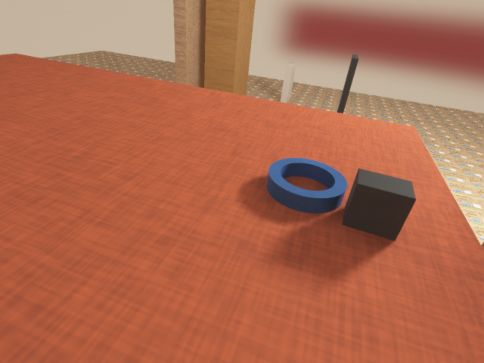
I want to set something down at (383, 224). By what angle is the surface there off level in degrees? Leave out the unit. 90
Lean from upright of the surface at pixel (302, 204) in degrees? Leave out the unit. 0
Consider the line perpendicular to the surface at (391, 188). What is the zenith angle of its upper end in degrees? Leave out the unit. 1
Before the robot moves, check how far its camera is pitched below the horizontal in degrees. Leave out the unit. 32
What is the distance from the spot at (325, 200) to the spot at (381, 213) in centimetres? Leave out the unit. 6.4
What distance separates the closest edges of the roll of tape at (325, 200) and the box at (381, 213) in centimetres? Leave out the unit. 0.6
